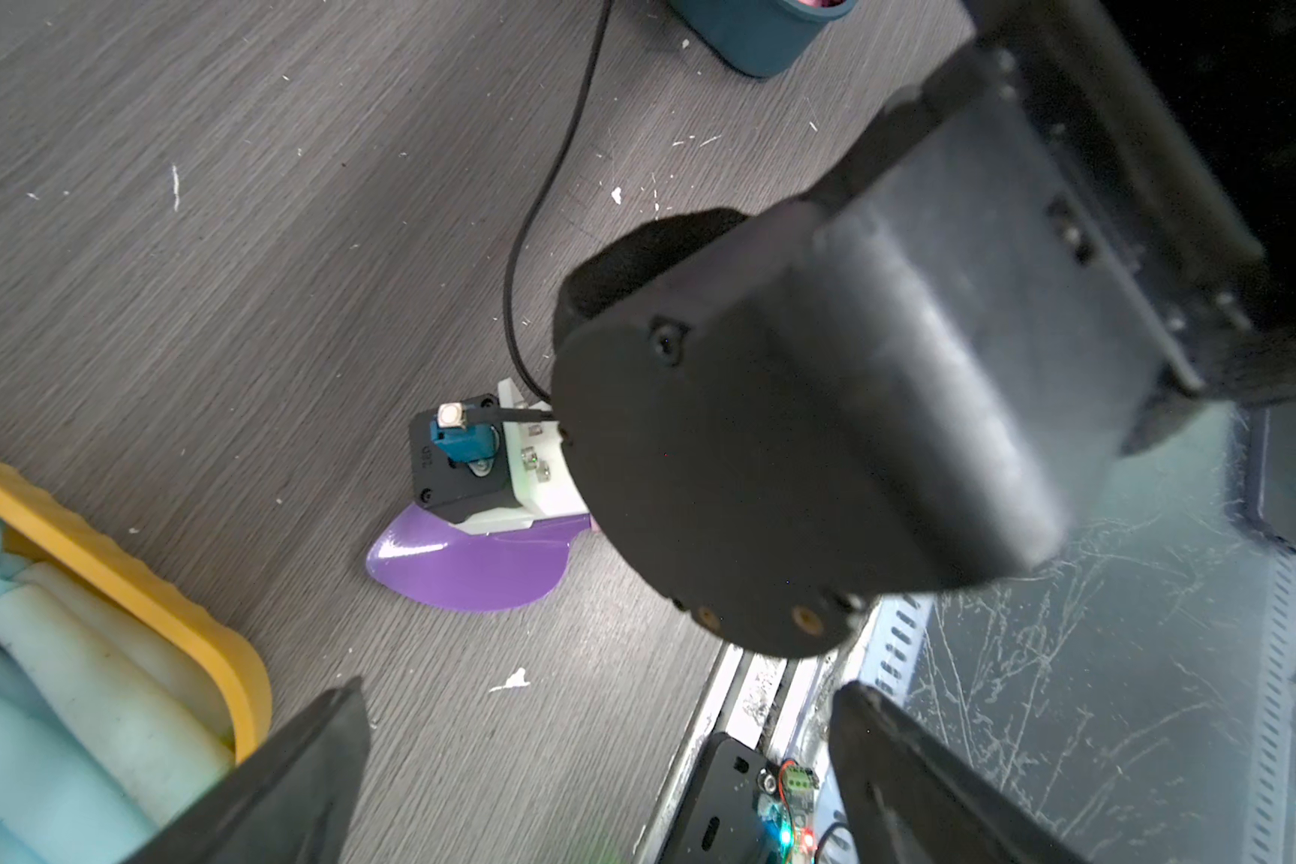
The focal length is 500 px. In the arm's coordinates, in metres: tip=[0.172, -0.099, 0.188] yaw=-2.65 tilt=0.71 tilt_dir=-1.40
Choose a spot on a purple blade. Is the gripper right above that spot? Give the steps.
Purple blade: at (473, 568)
Going straight down, the gripper lands at: (503, 609)
Gap right in the image ~ -0.016 m
Gap up in the image ~ 0.019 m
Image right, in the arm's axes = (cos(yaw), sin(yaw)) = (cos(-2.65), sin(-2.65)) = (-0.882, -0.472)
Image up, in the arm's axes = (-sin(yaw), cos(yaw)) = (0.472, -0.882)
Move = gap right * image right + gap up * image up = -0.016 * (-0.882, -0.472) + 0.019 * (0.472, -0.882) = (0.023, -0.009) m
New position = tip + move = (0.172, -0.099) + (0.023, -0.009) = (0.195, -0.108) m
Length of the move = sqrt(0.023**2 + (-0.009)**2) = 0.025 m
Lined up (within 0.02 m)? 0.025 >= 0.02, so no
